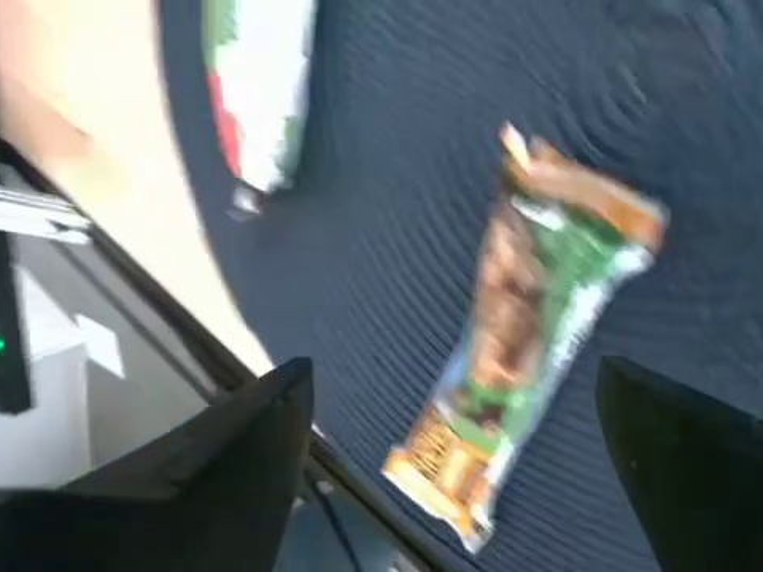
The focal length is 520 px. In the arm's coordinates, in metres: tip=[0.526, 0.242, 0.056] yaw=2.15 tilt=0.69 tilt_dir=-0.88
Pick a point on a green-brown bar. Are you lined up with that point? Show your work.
Green-brown bar: pixel (526, 342)
Going straight down, the gripper lands at: (540, 308)
Gap right in the image ≈ -0.002 m
Gap up in the image ≈ -0.011 m
Image right, in the arm's axes = (cos(yaw), sin(yaw)) = (cos(2.15), sin(2.15)) = (-0.547, 0.837)
Image up, in the arm's axes = (-sin(yaw), cos(yaw)) = (-0.837, -0.547)
Move = gap right × image right + gap up × image up = -0.002 × (-0.547, 0.837) + (-0.011) × (-0.837, -0.547) = (0.010, 0.004) m
New position = tip + move = (0.526, 0.242) + (0.010, 0.004) = (0.536, 0.246) m
Distance to move = √(0.010² + 0.004²) = 0.011 m
Lined up (within 0.02 m)? 0.011 < 0.02, so yes
